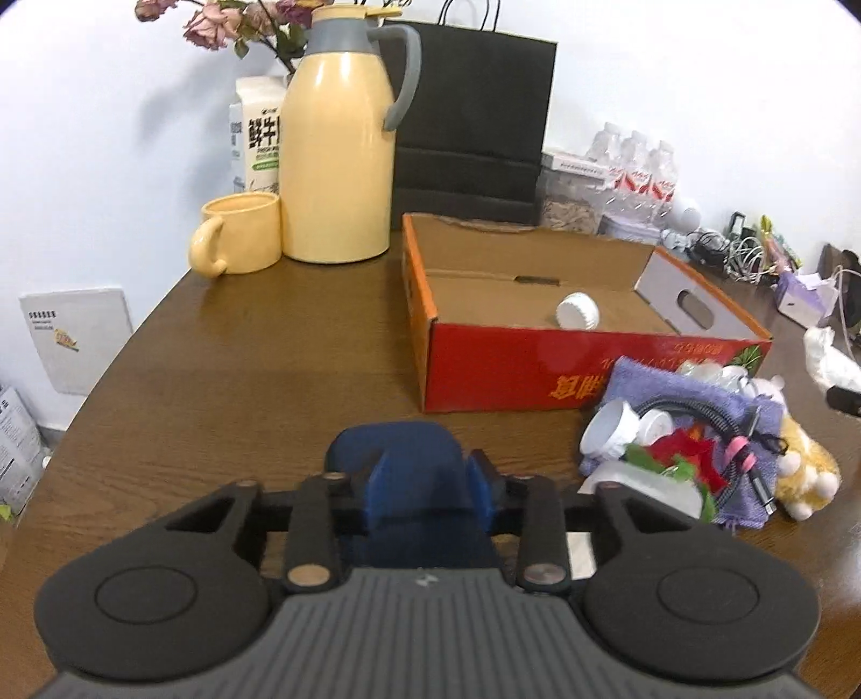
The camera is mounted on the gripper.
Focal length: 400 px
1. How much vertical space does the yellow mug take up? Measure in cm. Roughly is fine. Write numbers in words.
eight centimetres
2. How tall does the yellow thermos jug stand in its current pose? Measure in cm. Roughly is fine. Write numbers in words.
twenty-nine centimetres
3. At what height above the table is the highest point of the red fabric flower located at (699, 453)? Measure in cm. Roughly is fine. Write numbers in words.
six centimetres
